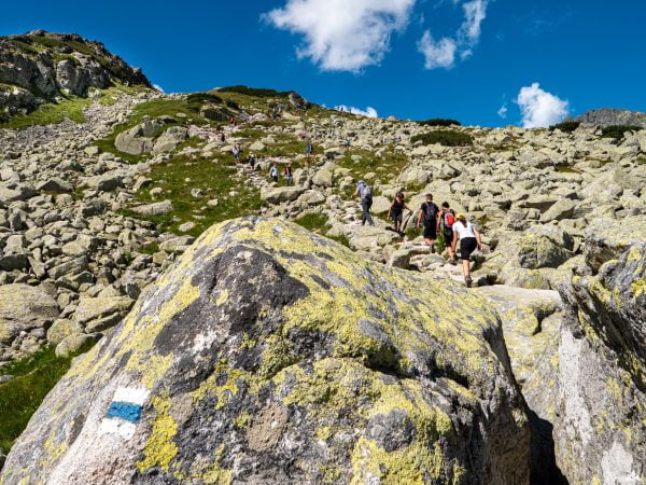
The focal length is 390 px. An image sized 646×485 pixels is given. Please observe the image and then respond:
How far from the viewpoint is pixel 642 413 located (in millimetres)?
4254

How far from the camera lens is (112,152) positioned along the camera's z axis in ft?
150

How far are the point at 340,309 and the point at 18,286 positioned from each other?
593 inches

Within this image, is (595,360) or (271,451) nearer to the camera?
(271,451)

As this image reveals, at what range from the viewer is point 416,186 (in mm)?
29859

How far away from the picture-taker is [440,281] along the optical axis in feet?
22.9

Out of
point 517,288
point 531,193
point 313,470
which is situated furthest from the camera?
point 531,193

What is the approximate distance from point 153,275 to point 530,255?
596 inches

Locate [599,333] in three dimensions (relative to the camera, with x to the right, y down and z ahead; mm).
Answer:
(3518, 1159, 4953)

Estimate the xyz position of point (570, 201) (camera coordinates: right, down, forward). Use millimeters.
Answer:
(13148, -2206, 20688)

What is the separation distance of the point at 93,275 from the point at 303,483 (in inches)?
628

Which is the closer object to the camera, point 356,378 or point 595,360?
point 356,378

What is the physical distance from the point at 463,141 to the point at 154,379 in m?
53.9

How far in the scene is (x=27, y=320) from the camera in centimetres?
1330

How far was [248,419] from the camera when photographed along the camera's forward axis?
146 inches

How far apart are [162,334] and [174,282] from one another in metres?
1.01

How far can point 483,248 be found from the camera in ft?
55.3

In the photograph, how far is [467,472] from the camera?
3.92m

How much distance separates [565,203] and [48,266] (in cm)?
2506

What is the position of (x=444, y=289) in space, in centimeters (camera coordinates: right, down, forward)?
(207, 80, 666)

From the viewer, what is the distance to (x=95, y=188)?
3017 centimetres

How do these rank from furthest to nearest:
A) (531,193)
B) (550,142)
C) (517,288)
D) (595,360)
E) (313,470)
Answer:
1. (550,142)
2. (531,193)
3. (517,288)
4. (595,360)
5. (313,470)

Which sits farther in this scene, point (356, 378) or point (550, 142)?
point (550, 142)
